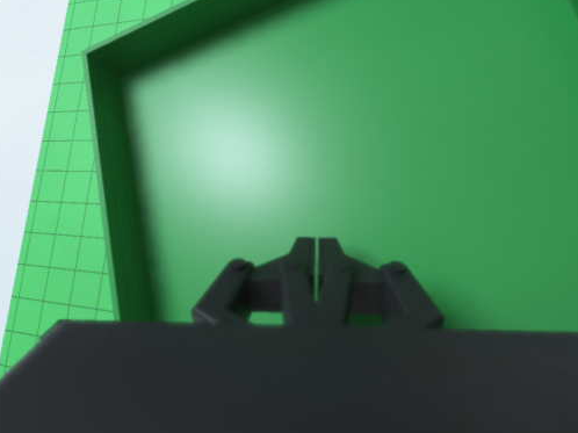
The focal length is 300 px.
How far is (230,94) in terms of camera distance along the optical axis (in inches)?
5.40

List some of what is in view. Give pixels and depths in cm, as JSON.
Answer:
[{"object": "tray", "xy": [407, 137], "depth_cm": 11.1}]

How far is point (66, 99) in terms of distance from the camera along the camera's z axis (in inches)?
6.74

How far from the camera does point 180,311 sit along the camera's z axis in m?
0.129

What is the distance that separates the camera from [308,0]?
5.20 inches

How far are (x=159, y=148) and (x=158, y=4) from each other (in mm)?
82

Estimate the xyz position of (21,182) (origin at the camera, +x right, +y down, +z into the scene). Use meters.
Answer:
(-0.147, -0.019, 0.175)

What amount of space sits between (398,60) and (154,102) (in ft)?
0.373

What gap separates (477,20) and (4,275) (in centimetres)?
25.4

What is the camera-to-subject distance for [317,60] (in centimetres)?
12.7

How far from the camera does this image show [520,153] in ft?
0.324

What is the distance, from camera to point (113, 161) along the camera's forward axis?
13.6 cm

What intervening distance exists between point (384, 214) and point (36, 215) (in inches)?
6.97

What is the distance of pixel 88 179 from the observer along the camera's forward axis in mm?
158

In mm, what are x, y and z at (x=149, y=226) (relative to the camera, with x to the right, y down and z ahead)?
(-63, 5, 140)
